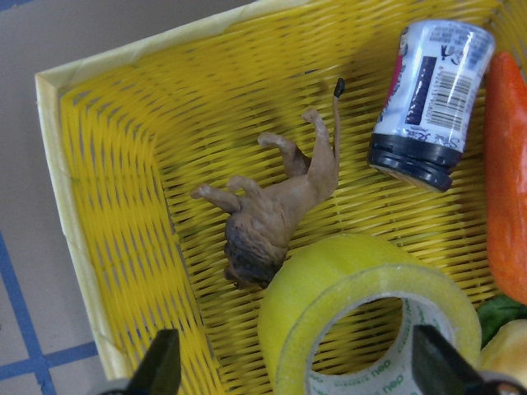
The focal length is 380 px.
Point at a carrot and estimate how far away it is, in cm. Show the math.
Position in the image: (506, 102)
Edge pixels: (505, 53), (505, 294)
Size in the image = 294 - 53 = 241 px
Real size ≈ 13.9 cm
Depth = focal length × real size / size in the image = 380 × 13.9 / 241 = 21.9 cm
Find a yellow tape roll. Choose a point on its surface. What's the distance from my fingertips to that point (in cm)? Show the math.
Where the fingertips would meet: at (293, 335), depth ≈ 16.0 cm
Yellow tape roll: at (341, 273), depth ≈ 18.3 cm
Forward = object depth - fingertip depth = 18.3 - 16.0 = 2.3 cm
Right of the fingertips ≈ 2.5 cm
Down from the fingertips ≈ -2.1 cm
Distance = √(forward² + right² + down²) = √(2.3² + 2.5² + (-2.1)²) = 4.0 cm
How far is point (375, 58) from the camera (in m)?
0.233
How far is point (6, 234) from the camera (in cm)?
26.0
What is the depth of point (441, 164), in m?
0.200
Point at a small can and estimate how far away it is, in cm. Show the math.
Position in the image: (443, 58)
Edge pixels: (406, 179), (454, 21)
Size in the image = √((454 - 406)² + (179 - 21)²) = 165 px
Real size ≈ 8.2 cm
Depth = focal length × real size / size in the image = 380 × 8.2 / 165 = 18.9 cm
